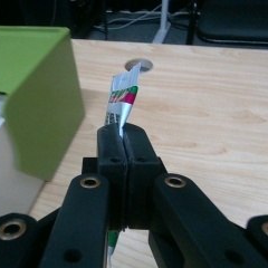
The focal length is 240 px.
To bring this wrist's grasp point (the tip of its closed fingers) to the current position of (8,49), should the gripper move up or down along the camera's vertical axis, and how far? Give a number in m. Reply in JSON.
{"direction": "up", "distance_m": 0.096}

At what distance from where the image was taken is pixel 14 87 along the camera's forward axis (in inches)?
7.15

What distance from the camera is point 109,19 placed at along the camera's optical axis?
2.065m

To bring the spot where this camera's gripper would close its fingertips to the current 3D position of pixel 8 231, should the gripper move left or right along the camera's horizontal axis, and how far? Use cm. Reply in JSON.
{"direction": "left", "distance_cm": 2.1}

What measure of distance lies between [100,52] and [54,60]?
25.9 centimetres

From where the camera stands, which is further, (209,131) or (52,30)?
(209,131)

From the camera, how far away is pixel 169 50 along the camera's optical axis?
471mm

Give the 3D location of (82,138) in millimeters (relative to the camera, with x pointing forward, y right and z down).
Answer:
(317, -69, 7)

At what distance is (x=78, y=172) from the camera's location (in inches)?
11.04

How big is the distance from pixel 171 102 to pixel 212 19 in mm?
722

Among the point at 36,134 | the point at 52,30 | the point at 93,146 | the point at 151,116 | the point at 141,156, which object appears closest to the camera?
the point at 141,156

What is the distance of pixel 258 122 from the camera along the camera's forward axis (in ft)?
1.109

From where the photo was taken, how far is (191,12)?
38.59 inches

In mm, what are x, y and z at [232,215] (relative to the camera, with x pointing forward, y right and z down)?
(250, 93, 79)

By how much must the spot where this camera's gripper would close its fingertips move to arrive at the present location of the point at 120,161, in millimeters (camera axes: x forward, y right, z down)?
(-30, 5, 3)

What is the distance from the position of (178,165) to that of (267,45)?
2.534ft

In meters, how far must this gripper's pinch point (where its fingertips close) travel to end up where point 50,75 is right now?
0.156

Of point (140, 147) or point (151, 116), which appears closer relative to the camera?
point (140, 147)

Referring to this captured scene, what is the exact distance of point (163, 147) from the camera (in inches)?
12.12

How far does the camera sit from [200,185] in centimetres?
27.2

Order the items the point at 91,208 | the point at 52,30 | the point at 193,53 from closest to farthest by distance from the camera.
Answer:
the point at 91,208
the point at 52,30
the point at 193,53

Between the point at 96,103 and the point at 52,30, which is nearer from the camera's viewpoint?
the point at 52,30

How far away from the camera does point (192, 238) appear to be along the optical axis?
2.16 inches

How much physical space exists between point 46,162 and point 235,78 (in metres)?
0.315

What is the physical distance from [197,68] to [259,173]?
0.210m

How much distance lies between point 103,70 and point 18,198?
0.917 ft

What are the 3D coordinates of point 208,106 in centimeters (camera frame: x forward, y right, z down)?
(35.9, 10.1, -3.8)
